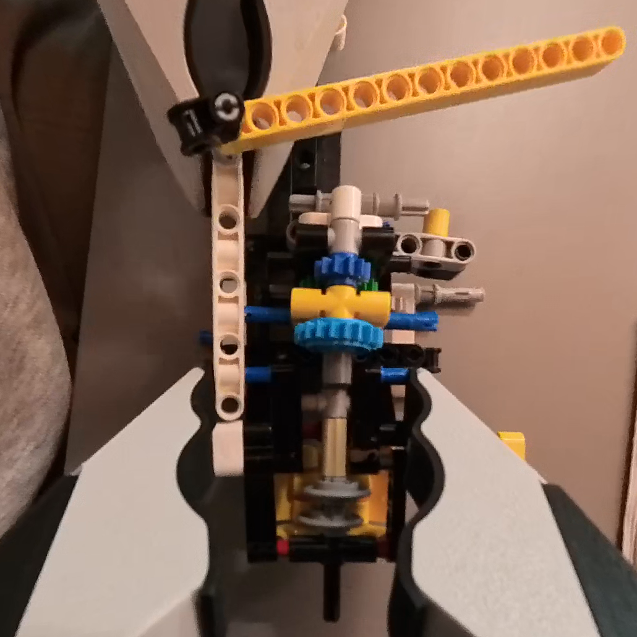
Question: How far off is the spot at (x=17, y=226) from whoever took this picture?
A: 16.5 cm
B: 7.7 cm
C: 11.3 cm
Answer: A

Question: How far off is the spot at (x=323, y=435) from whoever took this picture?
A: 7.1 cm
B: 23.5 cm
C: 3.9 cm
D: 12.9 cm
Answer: D

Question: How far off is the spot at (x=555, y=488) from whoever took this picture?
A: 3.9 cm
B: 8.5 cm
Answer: B

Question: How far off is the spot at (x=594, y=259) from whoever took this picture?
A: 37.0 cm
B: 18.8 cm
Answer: B

